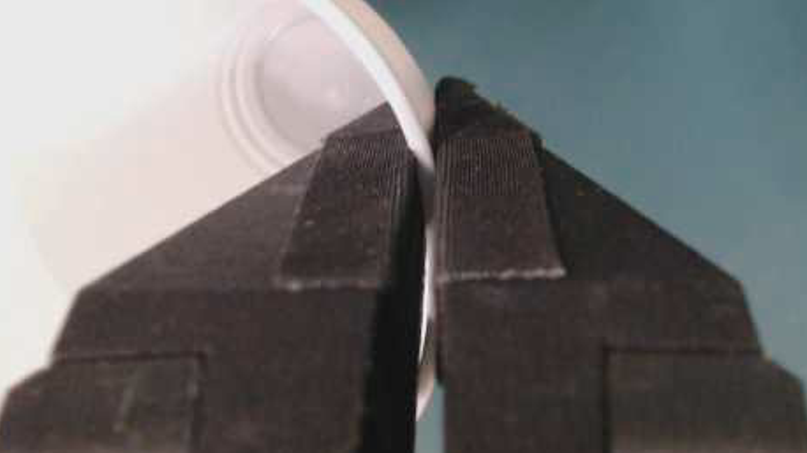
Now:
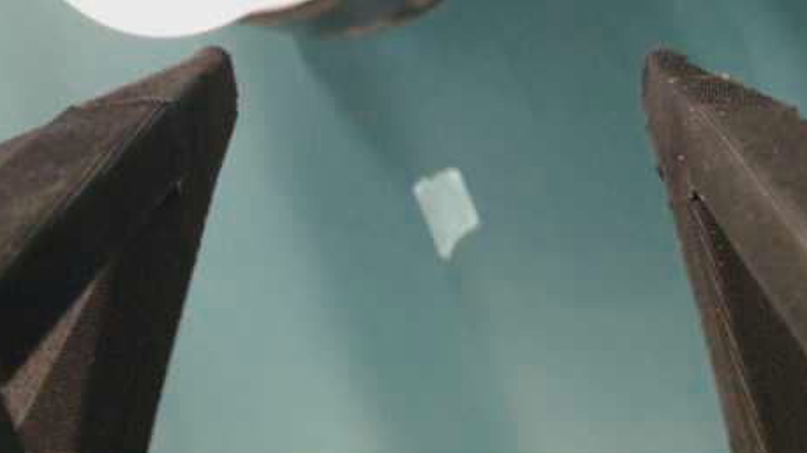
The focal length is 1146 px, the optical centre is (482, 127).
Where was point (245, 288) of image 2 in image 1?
hidden
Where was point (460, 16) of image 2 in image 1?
out of view
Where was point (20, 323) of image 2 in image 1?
on the gripper
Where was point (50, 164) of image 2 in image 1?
on the gripper
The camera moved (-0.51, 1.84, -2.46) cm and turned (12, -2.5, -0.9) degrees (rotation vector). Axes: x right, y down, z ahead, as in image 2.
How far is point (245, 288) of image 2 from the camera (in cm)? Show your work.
Same point in image 1: hidden, so can't triangulate
Estimated depth ≈ 28.6 cm
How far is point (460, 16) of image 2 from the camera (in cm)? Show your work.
Same point in image 1: out of view, so can't triangulate
Estimated depth ≈ 27.7 cm
